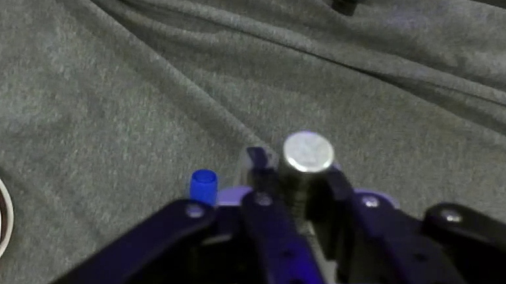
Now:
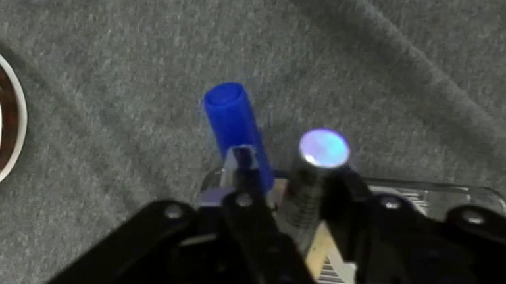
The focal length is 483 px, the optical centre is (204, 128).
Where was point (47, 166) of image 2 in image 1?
[29, 252]
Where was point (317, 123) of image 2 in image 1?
hidden
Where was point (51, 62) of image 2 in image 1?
[33, 175]
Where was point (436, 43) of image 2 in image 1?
hidden
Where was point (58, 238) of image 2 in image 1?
out of view
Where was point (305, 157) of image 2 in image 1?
moved
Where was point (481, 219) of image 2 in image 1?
on the gripper
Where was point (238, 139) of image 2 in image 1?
hidden
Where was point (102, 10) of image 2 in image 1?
[71, 137]
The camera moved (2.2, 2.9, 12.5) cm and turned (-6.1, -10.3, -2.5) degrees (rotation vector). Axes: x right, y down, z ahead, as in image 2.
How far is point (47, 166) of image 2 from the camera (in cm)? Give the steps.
Match in image 1: (29, 252)
Lens distortion: small
Without the rotation = (29, 252) rotated by (6.1, 10.3, 2.5) degrees = (121, 189)
Parallax in x = 121 − 47 = 74 px
Pixels from centre = 121 − 204 = -83 px
Depth = (focal length × move right − pixels from centre × move ahead) ÷ parallax = (483 × 2.2 − (-83) × 12.5) ÷ 74 = (1062.6 − (-1037.5)) ÷ 74 = 2100.1 ÷ 74 = 28.4 cm
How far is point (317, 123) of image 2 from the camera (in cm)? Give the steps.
Match in image 1: hidden, so can't triangulate
Depth ≈ 26.8 cm
